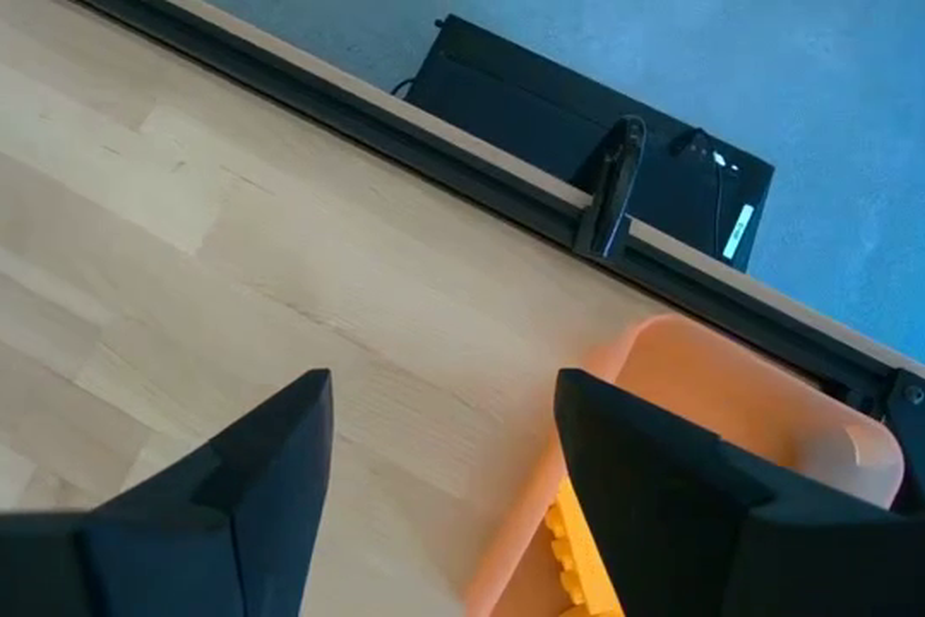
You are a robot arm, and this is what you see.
Q: Determine how far the end effector tips are from the black frame rail. (Unit: cm) Round it.
A: About 31 cm from the black frame rail.
